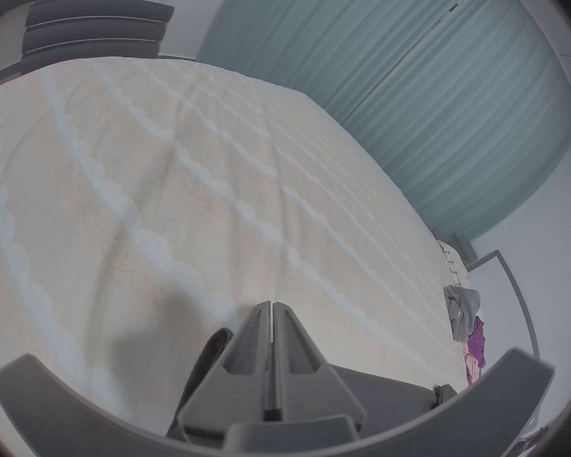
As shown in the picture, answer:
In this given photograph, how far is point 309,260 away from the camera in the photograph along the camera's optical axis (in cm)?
17.3

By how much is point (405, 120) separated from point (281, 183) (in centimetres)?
143.5

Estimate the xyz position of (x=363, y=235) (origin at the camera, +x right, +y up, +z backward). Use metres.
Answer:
(0.130, -0.012, -0.282)

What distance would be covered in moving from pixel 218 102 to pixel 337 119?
130.2 centimetres

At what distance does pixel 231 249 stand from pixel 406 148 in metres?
1.547

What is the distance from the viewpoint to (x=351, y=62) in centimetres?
94.7

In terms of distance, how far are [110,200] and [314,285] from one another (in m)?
0.177

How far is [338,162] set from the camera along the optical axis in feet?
1.369

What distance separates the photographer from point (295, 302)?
0.456 feet

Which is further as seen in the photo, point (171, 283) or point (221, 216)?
point (221, 216)

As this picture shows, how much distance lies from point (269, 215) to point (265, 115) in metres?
0.255

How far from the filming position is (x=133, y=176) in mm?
100

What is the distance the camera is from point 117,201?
0.281 feet

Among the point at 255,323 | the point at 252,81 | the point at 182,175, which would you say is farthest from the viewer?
the point at 252,81

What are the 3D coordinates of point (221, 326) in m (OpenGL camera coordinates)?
(-0.038, -0.061, -0.096)

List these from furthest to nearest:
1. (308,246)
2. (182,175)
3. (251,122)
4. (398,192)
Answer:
(398,192) → (251,122) → (308,246) → (182,175)

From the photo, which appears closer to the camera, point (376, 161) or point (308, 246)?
point (308, 246)

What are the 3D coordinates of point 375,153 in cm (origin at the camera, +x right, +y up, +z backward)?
(73.3, 58.8, -125.3)

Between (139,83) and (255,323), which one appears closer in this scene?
(255,323)

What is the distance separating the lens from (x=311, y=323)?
0.138 meters

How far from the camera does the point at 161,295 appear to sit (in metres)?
0.083

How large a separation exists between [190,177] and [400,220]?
622 mm

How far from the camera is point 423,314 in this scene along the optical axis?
29.7 cm
